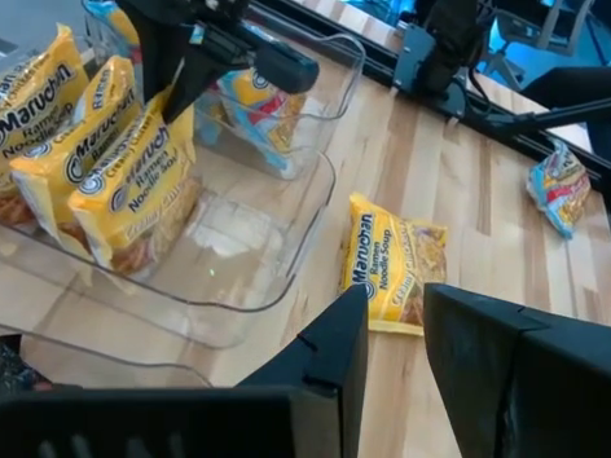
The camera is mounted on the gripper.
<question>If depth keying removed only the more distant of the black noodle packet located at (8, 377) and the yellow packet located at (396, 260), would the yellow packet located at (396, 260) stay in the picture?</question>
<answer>no</answer>
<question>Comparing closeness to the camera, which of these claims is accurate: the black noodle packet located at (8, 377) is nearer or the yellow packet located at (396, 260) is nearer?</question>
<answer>the black noodle packet is nearer</answer>
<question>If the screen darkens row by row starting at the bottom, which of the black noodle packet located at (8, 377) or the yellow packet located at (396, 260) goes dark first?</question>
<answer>the black noodle packet</answer>
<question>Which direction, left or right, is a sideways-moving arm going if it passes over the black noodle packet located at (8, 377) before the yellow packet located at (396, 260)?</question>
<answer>right</answer>
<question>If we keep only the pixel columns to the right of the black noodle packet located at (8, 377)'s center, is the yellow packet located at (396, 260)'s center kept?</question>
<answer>yes</answer>
